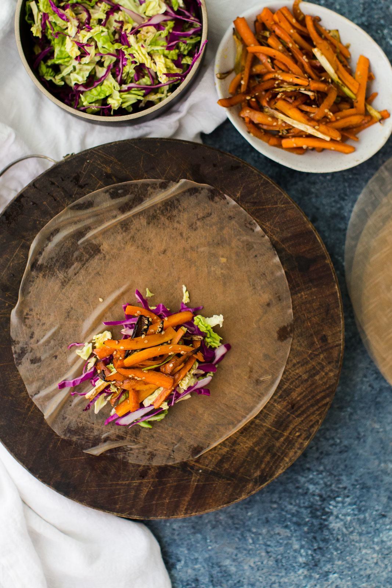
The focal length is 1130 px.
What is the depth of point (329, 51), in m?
0.871
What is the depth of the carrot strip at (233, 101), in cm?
88.0
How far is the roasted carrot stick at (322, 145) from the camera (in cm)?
87.8
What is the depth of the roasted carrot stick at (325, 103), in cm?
87.0
